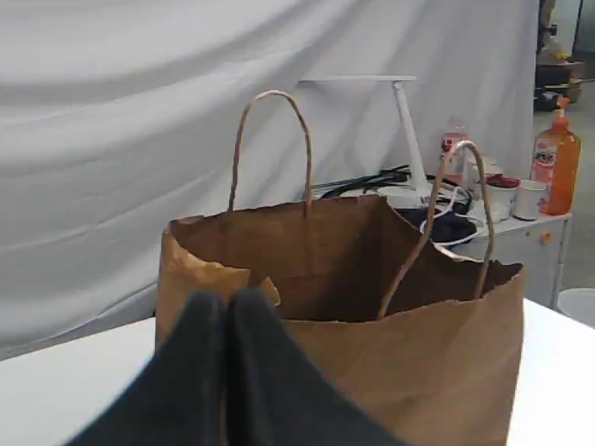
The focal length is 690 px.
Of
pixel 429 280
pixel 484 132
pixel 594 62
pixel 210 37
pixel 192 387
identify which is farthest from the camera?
pixel 594 62

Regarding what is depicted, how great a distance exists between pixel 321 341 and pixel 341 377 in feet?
0.10

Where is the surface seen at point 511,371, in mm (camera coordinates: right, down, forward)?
(139, 97, 487)

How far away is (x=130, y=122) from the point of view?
1.33 m

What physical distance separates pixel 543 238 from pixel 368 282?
4.932ft

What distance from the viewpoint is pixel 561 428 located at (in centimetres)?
76.8

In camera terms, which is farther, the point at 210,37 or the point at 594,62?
the point at 594,62

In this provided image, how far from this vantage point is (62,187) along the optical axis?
4.286 feet

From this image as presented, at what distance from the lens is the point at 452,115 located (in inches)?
79.01

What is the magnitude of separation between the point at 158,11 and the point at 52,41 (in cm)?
21.4

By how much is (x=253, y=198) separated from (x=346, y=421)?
1.52 meters

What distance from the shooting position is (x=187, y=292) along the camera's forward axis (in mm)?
461

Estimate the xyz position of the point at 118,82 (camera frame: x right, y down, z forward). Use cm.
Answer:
(-33.9, -26.7, 127.9)

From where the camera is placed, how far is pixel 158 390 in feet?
0.27

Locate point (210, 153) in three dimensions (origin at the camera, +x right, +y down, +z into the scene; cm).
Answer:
(-18.7, -15.0, 149.2)

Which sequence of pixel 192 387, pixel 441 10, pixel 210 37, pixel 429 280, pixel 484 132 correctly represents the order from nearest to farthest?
pixel 192 387, pixel 429 280, pixel 210 37, pixel 441 10, pixel 484 132

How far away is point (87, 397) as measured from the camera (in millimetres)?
753

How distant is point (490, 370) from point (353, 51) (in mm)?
1314

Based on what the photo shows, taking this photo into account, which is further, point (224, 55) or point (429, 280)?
point (224, 55)

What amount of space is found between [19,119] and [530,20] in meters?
1.51

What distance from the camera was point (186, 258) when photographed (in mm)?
465

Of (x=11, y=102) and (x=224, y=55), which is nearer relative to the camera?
(x=11, y=102)

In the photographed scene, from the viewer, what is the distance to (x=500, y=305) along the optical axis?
439mm
